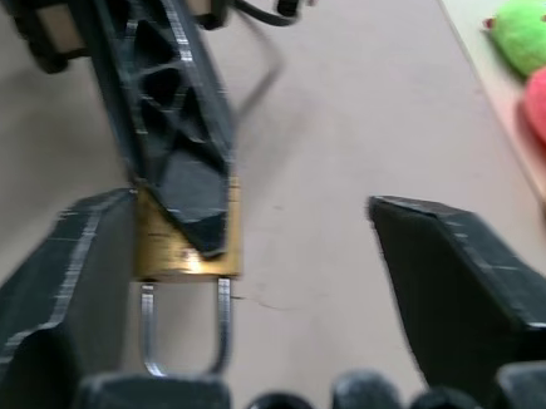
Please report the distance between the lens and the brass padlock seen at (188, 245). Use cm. 10.5 cm
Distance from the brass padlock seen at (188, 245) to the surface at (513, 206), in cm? 24.0 cm
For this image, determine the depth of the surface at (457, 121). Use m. 0.318 m
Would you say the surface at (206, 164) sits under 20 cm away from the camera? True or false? true
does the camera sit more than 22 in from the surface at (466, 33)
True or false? false
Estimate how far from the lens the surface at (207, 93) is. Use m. 0.107 m
